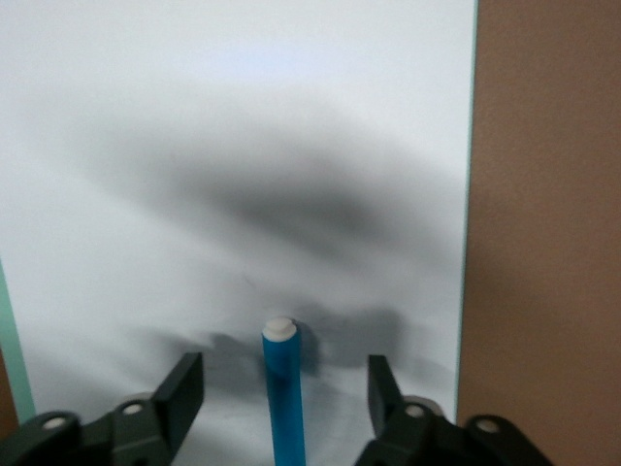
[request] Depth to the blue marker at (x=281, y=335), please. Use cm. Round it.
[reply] Looking through the camera, the blue marker is about 17 centimetres away.
